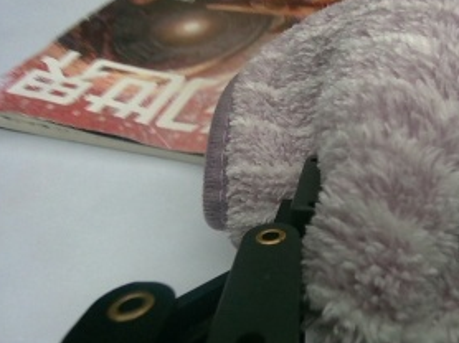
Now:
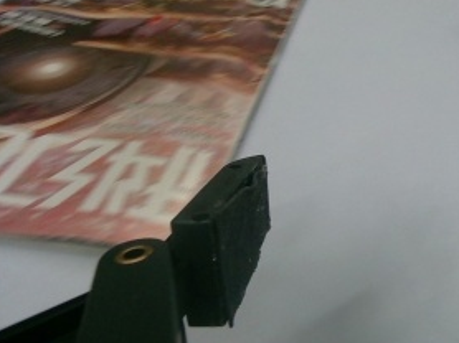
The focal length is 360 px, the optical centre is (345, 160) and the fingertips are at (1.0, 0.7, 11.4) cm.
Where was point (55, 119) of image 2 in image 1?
[201, 66]
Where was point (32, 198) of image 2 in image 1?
[194, 125]
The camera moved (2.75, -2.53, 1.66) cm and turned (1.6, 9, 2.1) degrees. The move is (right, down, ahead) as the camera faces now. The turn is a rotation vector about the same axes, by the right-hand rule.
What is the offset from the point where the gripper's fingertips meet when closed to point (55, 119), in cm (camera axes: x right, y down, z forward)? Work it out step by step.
Match in image 1: (201, 66)
Lens distortion: small
With the camera's turn undone = (201, 66) rotated by (-1.6, -9, -2.1) degrees = (128, 76)
Disparity in x = 128 - 55 = 73 px
Pixels from centre = 128 - 345 = -217 px
Depth = (focal length * move right - pixels from centre * move ahead) / disparity = (360 * 2.75 - (-217) * 1.66) / 73 = (990 - (-360.22)) / 73 = 1350.22 / 73 = 18.5 cm
Right of the camera ≈ -15.1 cm
Down from the camera ≈ -2.1 cm
From the fingertips = (right, down, depth) - fingertips = (-15.1, -2.1, 18.5) - (1.0, 0.7, 11.4) = (-16.1, -2.8, 7.1) cm
Would the fingertips close on that exact spot? no
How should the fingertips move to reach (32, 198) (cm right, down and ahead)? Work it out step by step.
Match in image 1: (194, 125)
Lens distortion: small
With the camera's turn undone = (194, 125) rotated by (-1.6, -9, -2.1) degrees = (121, 140)
Disparity in x = 121 - 32 = 89 px
Pixels from centre = 121 - 345 = -224 px
Depth = (focal length * move right - pixels from centre * move ahead) / disparity = (360 * 2.75 - (-224) * 1.66) / 89 = (990 - (-371.84)) / 89 = 1361.84 / 89 = 15.3 cm
Right of the camera ≈ -13.5 cm
Down from the camera ≈ 1.6 cm
From the fingertips = (right, down, depth) - fingertips = (-13.5, 1.6, 15.3) - (1.0, 0.7, 11.4) = (-14.5, 0.9, 3.9) cm
Would the fingertips close on that exact spot? no
